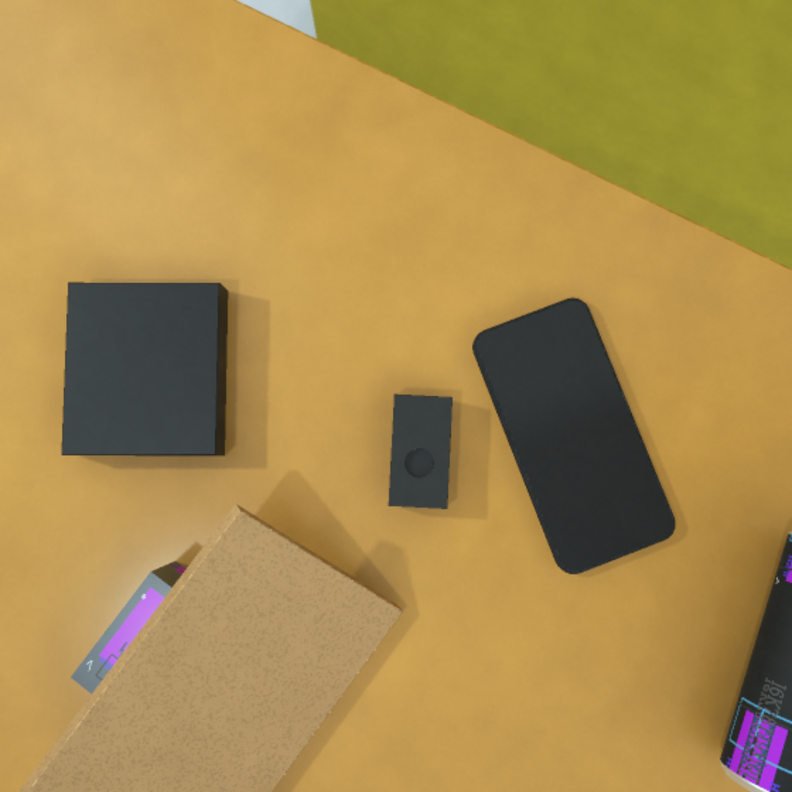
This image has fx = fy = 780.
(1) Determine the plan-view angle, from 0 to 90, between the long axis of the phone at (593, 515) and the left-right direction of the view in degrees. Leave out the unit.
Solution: 69
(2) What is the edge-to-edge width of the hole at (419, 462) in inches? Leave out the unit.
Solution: 0.6
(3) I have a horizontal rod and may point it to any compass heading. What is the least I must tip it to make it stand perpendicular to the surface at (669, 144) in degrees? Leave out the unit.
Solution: 0
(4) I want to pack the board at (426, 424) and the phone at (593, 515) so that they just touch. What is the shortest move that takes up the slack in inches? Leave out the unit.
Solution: 0.9
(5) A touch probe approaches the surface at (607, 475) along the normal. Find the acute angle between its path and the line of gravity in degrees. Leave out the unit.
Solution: 0
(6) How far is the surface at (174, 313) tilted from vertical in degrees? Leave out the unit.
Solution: 90
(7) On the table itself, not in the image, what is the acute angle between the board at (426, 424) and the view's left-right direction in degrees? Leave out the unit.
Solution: 87
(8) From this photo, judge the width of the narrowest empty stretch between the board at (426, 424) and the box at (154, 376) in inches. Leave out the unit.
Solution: 3.7
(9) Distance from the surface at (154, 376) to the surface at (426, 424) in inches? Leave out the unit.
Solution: 5.9
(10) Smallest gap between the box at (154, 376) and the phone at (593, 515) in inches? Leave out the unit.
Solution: 5.5
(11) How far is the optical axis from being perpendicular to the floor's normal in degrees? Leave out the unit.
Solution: 85
